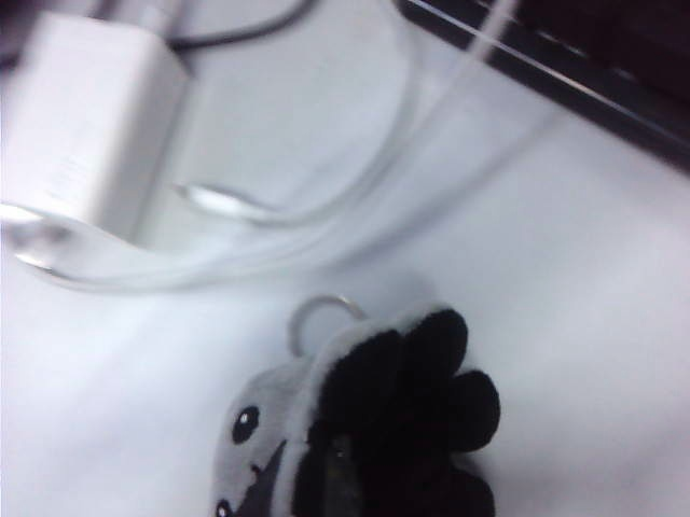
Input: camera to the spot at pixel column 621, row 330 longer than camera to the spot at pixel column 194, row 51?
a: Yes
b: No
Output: b: No
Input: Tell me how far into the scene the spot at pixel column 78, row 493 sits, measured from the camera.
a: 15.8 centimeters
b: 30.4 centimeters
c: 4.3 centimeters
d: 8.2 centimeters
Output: a: 15.8 centimeters
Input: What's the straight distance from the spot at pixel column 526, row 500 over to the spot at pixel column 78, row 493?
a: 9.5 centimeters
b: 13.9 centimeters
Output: b: 13.9 centimeters
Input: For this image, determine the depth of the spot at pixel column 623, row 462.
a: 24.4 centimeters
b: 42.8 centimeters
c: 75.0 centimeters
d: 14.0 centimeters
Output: d: 14.0 centimeters
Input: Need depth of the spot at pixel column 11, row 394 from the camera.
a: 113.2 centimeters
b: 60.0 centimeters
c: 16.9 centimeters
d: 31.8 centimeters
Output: c: 16.9 centimeters
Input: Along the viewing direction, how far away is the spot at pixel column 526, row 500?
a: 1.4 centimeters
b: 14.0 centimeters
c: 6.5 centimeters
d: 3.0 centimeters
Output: b: 14.0 centimeters
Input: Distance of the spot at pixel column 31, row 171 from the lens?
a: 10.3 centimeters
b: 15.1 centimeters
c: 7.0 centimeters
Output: b: 15.1 centimeters
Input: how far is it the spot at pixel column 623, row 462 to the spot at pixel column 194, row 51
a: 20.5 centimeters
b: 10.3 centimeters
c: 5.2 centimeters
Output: a: 20.5 centimeters
